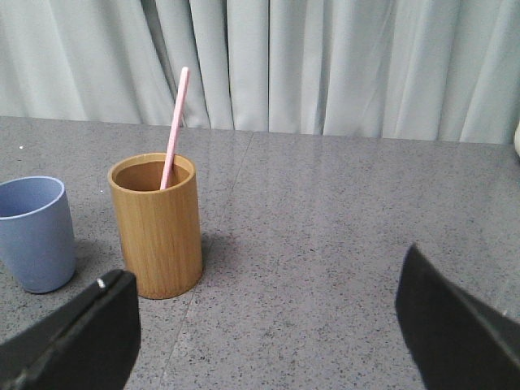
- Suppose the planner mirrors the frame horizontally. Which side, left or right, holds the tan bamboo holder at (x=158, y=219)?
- Right.
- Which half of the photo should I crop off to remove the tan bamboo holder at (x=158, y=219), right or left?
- Left.
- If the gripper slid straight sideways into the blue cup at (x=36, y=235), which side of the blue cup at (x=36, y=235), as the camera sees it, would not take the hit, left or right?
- Left.
